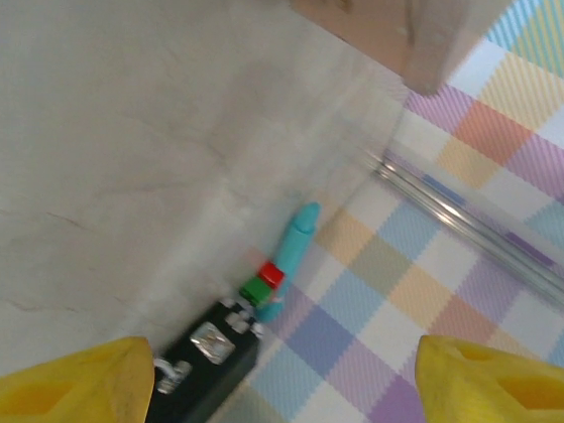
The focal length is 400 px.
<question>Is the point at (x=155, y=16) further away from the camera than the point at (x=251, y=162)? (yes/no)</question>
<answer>No.</answer>
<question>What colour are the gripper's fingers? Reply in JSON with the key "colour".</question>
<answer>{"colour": "yellow"}</answer>
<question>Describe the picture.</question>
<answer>Between two yellow gripper fingers, a black object with silver fittings, small red and green blocks and a teal stick-shaped object lie by a pale surface on a pastel checked cloth.</answer>
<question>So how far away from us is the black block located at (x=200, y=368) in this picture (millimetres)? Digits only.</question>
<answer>407</answer>
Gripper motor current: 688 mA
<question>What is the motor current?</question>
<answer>688 mA</answer>
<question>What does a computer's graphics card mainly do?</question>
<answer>Renders images for display</answer>
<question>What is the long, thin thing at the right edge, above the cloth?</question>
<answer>It is a shiny, silver-coloured rod or bar.</answer>
